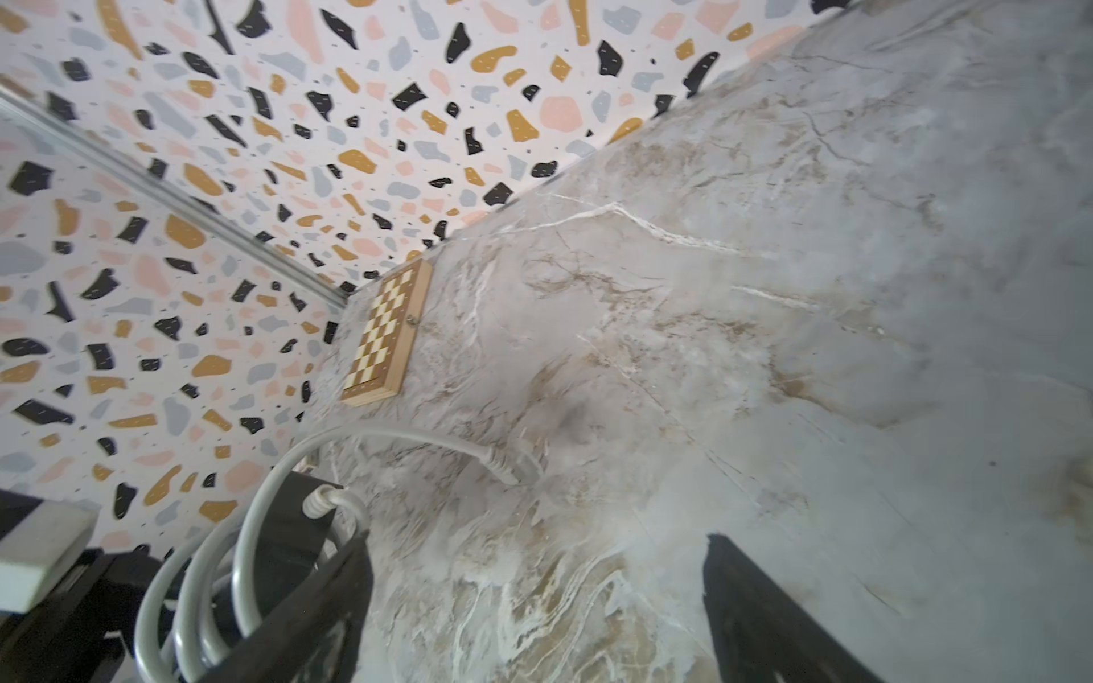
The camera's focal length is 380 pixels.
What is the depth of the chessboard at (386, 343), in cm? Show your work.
True span: about 25.1 cm
Edges: (366, 403), (415, 260)
Span in the image = sqrt((415 - 366)^2 + (403 - 260)^2) = 151 px
Depth = focal length * true span / span in the image = 380 * 25.1 / 151 = 63.2 cm
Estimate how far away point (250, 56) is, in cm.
53.2
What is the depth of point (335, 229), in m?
0.79
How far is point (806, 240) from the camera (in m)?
0.32
